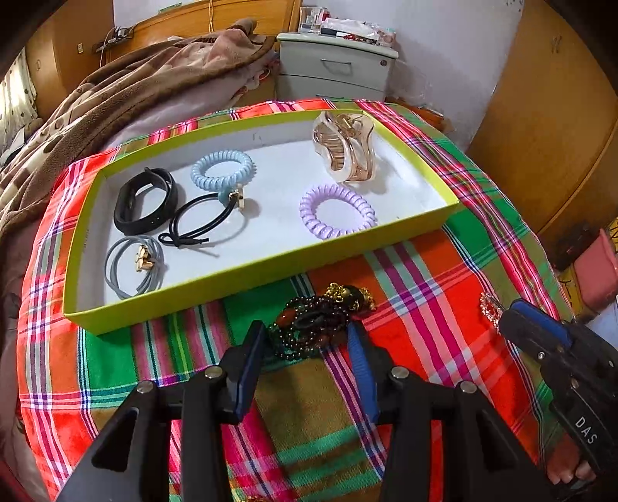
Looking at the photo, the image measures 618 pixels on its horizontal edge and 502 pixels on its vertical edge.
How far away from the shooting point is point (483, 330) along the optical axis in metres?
0.134

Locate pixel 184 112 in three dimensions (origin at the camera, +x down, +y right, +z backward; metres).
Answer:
(-0.324, -0.257, -0.379)

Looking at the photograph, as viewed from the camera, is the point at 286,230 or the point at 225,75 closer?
the point at 286,230

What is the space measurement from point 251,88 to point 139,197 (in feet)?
2.208

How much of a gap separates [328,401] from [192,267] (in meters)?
0.111

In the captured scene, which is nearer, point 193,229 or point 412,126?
point 193,229

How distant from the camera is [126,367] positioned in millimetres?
102

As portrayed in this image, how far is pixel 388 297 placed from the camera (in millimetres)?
142

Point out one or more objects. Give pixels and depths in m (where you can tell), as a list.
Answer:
- black band [145,201]
- brown blanket [135,89]
- lilac spiral tie [337,216]
- yellow-green tray [247,270]: 0.113 m
- pale blue spiral tie [223,170]
- grey nightstand [332,73]: 0.606 m

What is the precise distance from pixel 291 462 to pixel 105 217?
0.743 feet

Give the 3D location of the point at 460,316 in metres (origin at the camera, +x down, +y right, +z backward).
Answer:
(0.035, 0.108, -0.138)

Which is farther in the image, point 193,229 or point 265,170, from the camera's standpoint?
point 265,170

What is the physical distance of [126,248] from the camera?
139 mm

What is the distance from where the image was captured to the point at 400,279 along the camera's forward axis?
150 millimetres

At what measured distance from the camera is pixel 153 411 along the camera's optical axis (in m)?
0.055

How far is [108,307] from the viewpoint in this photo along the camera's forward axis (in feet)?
0.288

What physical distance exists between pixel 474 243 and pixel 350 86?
29.61 inches

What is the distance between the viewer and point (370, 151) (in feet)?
0.537
